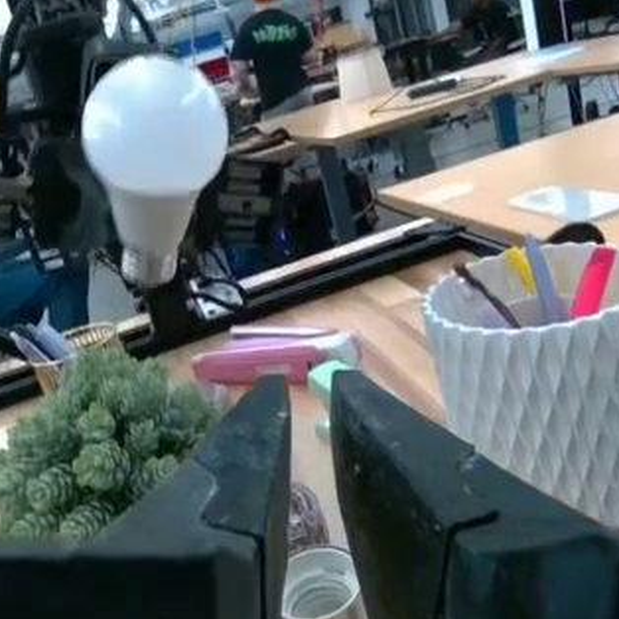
- the lightbulb distance to camera (inches): 9.8
- the lightbulb span across (inches): 2.0
